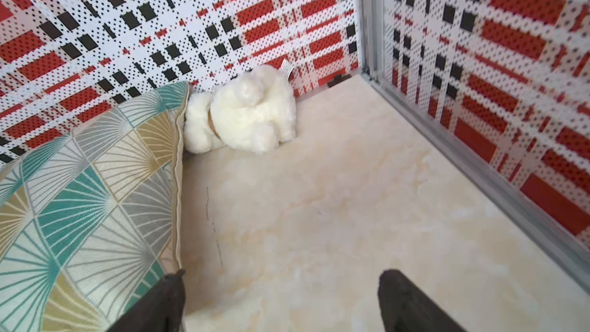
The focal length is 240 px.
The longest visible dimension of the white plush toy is 8.0 inches.
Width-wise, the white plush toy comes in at 4.8 inches.
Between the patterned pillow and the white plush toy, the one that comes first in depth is the patterned pillow.
